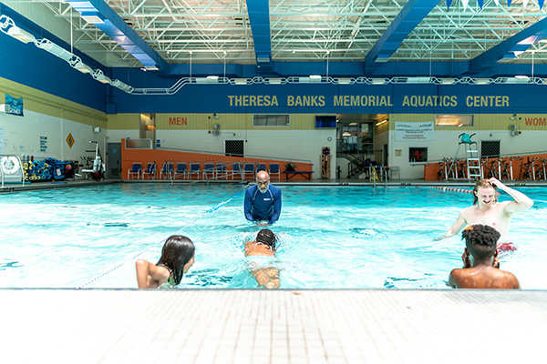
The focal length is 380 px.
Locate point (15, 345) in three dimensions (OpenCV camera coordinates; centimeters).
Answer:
(-73, 47, 107)

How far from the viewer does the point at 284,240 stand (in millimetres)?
4969

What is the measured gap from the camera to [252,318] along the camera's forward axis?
1221 mm

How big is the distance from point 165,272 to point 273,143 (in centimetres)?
1701

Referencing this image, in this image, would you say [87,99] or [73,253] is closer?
[73,253]

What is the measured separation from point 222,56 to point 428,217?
1410 centimetres

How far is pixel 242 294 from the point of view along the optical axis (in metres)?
1.44

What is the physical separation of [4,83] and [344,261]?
12690 millimetres

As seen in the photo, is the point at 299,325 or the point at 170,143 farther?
the point at 170,143

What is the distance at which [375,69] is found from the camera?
1770cm

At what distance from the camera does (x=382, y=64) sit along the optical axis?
17703 mm

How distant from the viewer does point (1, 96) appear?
11.8 metres

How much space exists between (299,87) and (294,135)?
2398 mm

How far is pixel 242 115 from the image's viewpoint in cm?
1898

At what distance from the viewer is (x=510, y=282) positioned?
6.19 feet

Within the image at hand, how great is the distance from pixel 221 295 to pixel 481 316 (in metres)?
0.90

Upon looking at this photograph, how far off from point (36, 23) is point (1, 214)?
9.38 meters

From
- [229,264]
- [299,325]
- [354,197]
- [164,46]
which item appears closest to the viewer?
[299,325]

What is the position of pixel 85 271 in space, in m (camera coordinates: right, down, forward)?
(-1.86, 0.89, 3.72)

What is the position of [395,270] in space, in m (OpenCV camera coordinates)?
(1.25, 0.91, 3.86)

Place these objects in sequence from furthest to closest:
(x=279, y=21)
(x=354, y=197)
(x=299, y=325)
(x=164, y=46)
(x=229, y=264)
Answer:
(x=164, y=46) > (x=279, y=21) > (x=354, y=197) > (x=229, y=264) > (x=299, y=325)

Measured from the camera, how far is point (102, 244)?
15.9 feet

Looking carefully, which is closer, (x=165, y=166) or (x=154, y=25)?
(x=154, y=25)
